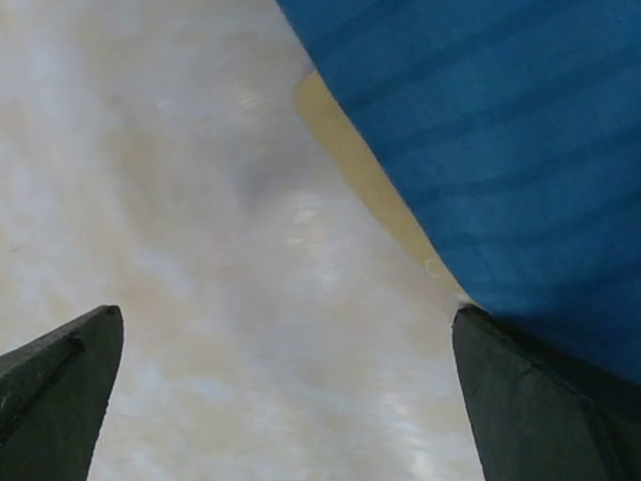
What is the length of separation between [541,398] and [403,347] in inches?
2.83

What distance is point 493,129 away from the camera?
0.356ft

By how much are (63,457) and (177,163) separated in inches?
3.42

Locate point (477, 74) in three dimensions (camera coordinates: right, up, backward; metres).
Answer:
(0.029, 0.031, -0.105)

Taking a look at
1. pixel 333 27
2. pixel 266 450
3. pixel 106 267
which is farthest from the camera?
pixel 266 450

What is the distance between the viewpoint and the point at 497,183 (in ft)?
0.372

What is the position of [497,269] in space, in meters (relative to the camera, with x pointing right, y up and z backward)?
(0.039, -0.006, -0.125)

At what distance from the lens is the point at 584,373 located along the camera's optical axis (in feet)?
0.321

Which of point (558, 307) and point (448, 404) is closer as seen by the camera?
point (558, 307)

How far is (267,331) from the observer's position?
0.623 ft

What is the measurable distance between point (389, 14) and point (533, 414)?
7.9 centimetres

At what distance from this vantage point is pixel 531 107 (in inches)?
4.06

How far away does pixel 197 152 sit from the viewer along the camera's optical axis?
6.28 inches

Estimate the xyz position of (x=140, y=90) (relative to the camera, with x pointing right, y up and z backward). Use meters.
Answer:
(-0.051, 0.042, -0.155)

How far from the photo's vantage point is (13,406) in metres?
0.089

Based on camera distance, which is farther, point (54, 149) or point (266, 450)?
point (266, 450)

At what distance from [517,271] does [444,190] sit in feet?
0.076

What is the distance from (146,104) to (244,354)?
94mm

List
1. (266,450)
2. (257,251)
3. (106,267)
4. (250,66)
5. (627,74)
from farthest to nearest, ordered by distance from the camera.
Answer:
1. (266,450)
2. (106,267)
3. (257,251)
4. (250,66)
5. (627,74)

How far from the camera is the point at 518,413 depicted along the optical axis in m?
0.108

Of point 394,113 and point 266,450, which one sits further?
point 266,450

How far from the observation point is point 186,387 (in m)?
0.229

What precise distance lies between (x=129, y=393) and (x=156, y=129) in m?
0.141
